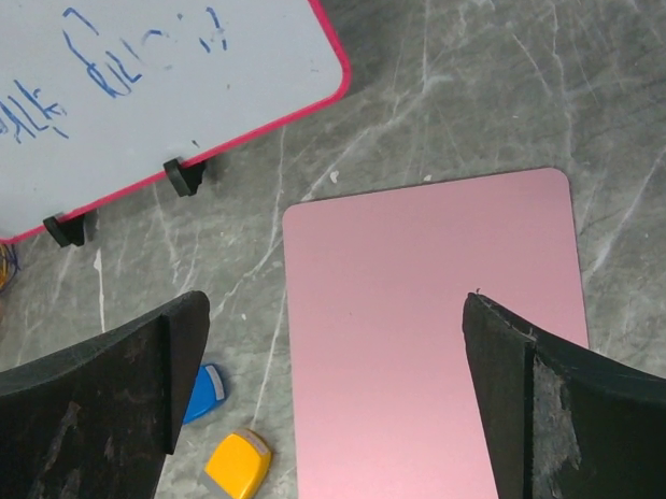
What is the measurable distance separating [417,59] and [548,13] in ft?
0.32

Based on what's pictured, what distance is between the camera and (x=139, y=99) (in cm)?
35.7

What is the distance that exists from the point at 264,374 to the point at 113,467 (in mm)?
305

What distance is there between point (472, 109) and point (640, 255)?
0.15m

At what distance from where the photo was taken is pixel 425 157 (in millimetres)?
351

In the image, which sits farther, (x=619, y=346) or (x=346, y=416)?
(x=346, y=416)

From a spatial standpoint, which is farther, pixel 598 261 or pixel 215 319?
pixel 215 319

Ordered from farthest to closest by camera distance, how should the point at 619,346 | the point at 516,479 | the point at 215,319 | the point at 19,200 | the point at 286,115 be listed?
the point at 19,200 > the point at 215,319 > the point at 286,115 > the point at 619,346 > the point at 516,479

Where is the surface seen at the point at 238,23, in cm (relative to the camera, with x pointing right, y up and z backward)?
(-6.2, 15.0, -30.9)

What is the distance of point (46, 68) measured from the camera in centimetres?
34.6

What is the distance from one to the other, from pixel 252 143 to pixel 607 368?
0.37 meters

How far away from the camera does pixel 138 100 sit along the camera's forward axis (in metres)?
0.36

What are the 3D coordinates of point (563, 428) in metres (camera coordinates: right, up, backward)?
(0.038, -0.030, -0.076)

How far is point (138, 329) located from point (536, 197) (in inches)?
11.21

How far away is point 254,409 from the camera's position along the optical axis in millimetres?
391

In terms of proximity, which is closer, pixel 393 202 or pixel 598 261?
pixel 598 261

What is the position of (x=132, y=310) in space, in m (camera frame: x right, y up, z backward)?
(-0.189, -0.058, -0.451)

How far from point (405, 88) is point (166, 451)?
31.6 cm

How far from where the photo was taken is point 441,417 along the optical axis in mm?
330

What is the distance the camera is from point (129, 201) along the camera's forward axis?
0.46 metres

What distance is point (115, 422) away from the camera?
0.303 ft

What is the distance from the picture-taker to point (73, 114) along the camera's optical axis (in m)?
0.37

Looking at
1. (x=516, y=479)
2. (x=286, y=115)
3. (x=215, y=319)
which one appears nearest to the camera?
(x=516, y=479)
